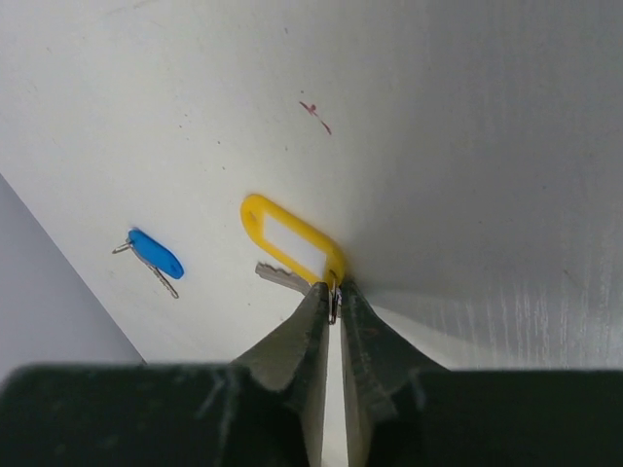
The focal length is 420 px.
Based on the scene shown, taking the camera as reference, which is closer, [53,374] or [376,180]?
[53,374]

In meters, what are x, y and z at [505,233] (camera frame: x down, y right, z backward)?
(0.000, 0.045, -0.095)

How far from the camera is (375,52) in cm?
9.1

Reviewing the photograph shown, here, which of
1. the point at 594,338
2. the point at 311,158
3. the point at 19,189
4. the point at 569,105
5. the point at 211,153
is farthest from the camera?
the point at 19,189

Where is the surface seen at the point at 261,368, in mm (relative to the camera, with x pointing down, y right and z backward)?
(24, -9, -74)

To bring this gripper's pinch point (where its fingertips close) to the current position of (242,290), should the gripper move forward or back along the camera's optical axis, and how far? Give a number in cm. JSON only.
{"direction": "forward", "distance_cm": 7.3}

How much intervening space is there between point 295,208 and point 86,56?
0.385ft

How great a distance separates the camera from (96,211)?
31.5 cm

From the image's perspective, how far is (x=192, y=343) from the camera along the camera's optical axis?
367 millimetres

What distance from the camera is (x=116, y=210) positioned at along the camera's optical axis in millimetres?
283

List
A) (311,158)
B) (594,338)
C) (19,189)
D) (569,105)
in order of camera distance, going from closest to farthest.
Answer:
(569,105)
(594,338)
(311,158)
(19,189)

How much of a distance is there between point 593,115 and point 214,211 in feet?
0.494

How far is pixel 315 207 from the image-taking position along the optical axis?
13.9cm

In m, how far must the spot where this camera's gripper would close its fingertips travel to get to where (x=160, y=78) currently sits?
0.098

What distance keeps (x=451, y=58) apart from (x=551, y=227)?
41 millimetres

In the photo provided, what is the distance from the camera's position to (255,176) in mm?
151

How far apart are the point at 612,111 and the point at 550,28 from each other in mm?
17

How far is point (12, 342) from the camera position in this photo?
0.552 m

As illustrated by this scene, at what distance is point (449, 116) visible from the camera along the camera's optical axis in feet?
0.289

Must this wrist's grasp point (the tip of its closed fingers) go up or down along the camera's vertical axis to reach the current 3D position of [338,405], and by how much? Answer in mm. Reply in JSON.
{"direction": "down", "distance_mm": 76}

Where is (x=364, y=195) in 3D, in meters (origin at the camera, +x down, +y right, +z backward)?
(-0.011, 0.015, -0.119)

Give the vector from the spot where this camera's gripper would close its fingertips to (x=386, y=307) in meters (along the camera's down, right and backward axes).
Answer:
(0.007, 0.018, 0.004)

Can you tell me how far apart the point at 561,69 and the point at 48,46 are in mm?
220

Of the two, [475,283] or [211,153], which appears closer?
[475,283]

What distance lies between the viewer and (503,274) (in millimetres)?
102

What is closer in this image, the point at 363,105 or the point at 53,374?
the point at 53,374

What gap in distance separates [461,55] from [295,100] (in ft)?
0.163
